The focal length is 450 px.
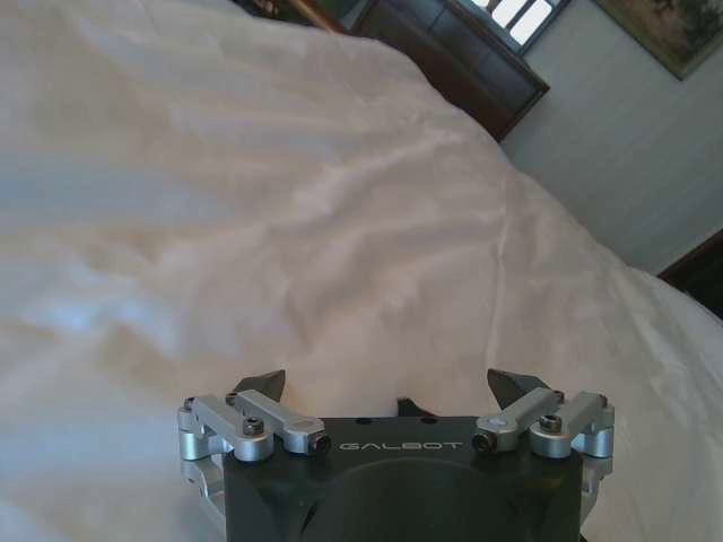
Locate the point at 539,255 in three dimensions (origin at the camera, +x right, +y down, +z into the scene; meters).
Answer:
(0.285, -0.034, 0.727)

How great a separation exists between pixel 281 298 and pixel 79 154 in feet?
0.431

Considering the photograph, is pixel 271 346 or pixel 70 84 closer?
pixel 271 346

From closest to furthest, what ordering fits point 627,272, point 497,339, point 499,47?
1. point 497,339
2. point 627,272
3. point 499,47

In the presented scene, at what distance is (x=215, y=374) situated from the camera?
0.201m

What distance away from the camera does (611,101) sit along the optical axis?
2.888 meters

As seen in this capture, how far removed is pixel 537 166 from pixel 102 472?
3.404 meters

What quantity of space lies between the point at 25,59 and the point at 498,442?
0.303 m

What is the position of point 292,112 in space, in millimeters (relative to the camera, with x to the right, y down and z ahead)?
(-77, -175, 472)

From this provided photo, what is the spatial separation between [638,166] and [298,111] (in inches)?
126.51

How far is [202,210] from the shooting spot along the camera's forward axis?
0.275 meters

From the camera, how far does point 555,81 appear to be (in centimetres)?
293.2

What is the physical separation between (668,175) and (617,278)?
8.227 feet

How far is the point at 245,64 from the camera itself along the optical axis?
464mm

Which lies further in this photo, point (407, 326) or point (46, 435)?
point (407, 326)

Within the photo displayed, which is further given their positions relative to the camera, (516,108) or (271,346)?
(516,108)

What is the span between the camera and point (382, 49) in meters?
1.153

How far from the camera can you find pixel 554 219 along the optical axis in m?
1.027

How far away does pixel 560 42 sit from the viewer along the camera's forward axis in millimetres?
2834

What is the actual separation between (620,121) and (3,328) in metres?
3.465

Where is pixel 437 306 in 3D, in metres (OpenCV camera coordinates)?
(0.061, 0.025, 0.375)

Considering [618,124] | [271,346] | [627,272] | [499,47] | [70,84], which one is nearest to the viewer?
[271,346]

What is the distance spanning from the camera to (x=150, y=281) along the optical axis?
213 mm
